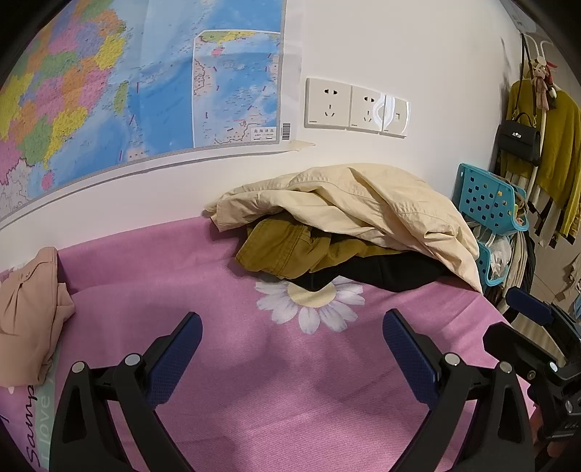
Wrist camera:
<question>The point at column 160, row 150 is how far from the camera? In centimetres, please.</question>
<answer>The depth is 29.7cm.</answer>
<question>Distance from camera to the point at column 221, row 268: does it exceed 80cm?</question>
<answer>No</answer>
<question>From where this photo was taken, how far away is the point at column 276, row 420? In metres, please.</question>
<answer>0.166m or so.</answer>
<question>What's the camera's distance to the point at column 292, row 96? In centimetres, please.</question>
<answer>I'd say 33.2cm.</answer>
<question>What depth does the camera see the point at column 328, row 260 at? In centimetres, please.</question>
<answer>About 28.5cm.</answer>
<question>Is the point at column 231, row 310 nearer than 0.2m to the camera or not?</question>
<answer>No</answer>
